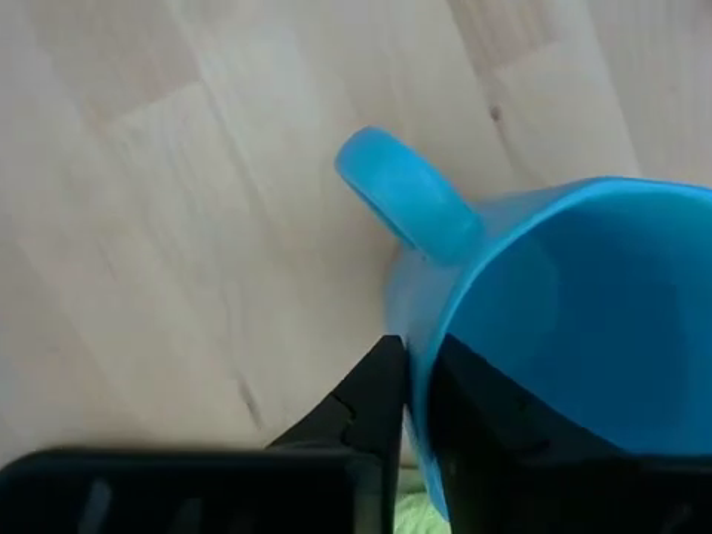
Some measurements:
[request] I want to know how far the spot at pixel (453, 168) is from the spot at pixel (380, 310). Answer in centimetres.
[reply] Just about 6 cm.
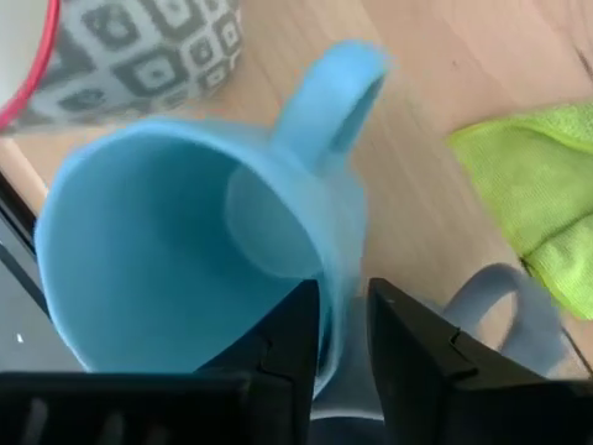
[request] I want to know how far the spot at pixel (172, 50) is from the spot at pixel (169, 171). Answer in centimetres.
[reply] Just about 4 cm.
